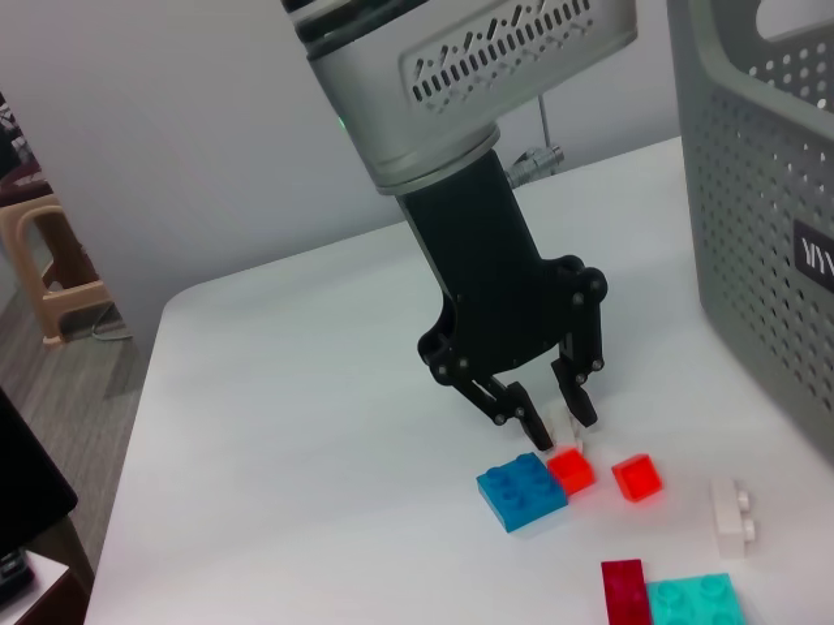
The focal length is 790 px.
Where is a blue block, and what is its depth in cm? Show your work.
Position in the image: (519, 488)
Edge pixels: (490, 505), (550, 475)
Size in the image = √((550 − 490)² + (505 − 475)²) = 67 px
True size ≈ 3.1 cm
Distance = focal length × true size ÷ size in the image = 790 × 3.1 ÷ 67 = 36.6 cm
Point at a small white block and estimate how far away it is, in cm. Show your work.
Position in the image: (734, 527)
Edge pixels: (729, 479), (737, 557)
Size in the image = √((737 − 729)² + (557 − 479)²) = 78 px
True size ≈ 3.2 cm
Distance = focal length × true size ÷ size in the image = 790 × 3.2 ÷ 78 = 32.4 cm
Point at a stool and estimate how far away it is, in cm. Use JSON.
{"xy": [28, 198], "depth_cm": 214.2}
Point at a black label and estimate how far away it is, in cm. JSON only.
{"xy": [812, 246], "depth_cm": 29.5}
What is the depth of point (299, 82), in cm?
61.9
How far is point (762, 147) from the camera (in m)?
0.31
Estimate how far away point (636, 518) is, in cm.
34.7
